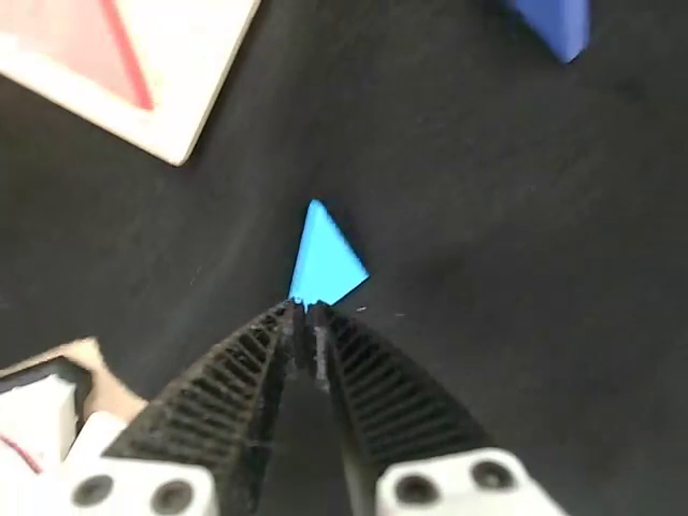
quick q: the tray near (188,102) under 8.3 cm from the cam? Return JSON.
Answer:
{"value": false}
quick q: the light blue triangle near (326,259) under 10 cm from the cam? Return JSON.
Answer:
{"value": false}
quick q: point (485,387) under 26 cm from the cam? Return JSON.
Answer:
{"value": true}
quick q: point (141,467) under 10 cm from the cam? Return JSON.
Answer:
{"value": true}
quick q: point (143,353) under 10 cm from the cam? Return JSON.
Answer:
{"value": false}
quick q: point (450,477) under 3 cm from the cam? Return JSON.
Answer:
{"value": false}
